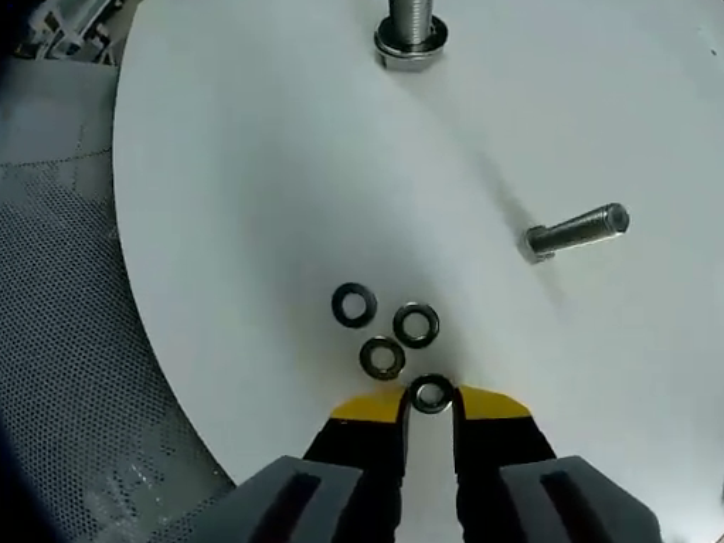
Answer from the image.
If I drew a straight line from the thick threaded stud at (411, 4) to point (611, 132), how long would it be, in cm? Close to 12.5 cm.
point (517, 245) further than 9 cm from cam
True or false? True.
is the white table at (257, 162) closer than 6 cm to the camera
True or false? False.
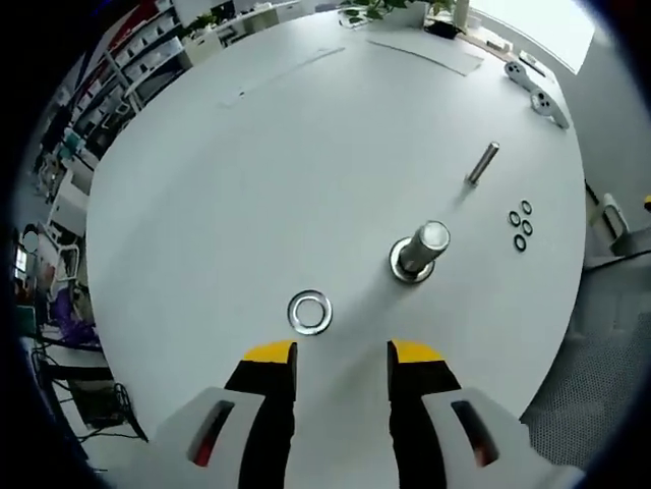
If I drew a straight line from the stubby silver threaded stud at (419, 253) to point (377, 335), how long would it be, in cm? Close to 7.6 cm.
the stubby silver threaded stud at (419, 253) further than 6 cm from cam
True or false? True.
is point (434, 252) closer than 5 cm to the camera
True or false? False.
